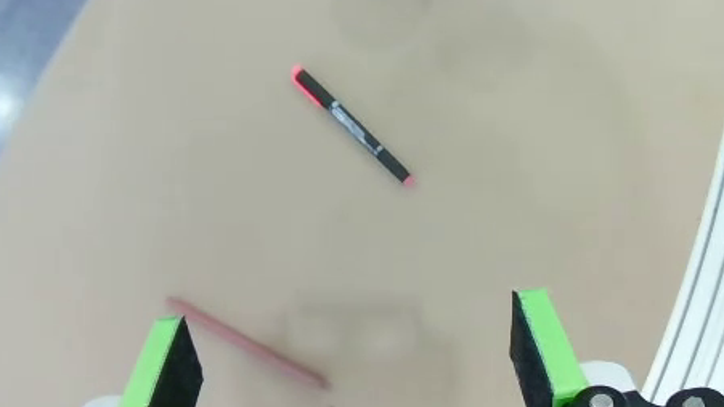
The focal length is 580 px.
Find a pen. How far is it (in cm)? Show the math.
Location: (312, 88)
Edges: (292, 69), (412, 184)
Size in the image = √((412 − 292)² + (184 − 69)²) = 166 px
True size ≈ 13.7 cm
Distance from the camera = focal length × true size ÷ size in the image = 580 × 13.7 ÷ 166 = 47.9 cm
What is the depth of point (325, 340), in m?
0.433
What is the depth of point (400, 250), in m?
0.447
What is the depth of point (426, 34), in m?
0.492
